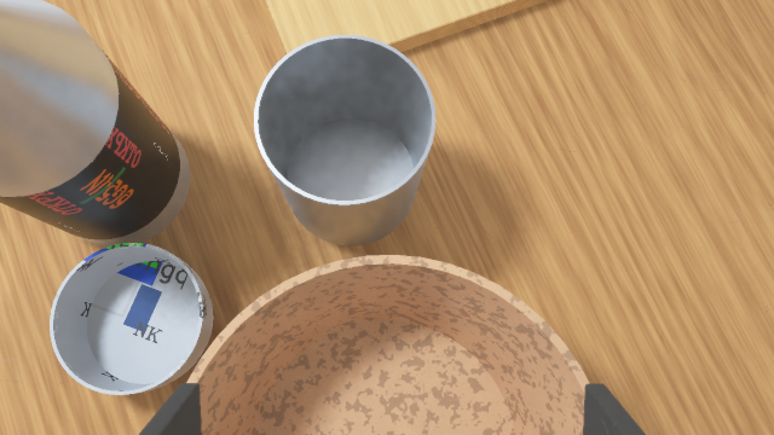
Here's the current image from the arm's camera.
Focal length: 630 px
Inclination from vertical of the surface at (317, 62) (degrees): 1 deg
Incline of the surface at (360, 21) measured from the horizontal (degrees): 0 deg
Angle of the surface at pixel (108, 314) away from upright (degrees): 90 deg
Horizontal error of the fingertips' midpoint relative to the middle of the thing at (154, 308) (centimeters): 10 cm
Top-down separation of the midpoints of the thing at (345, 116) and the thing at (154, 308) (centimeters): 10 cm
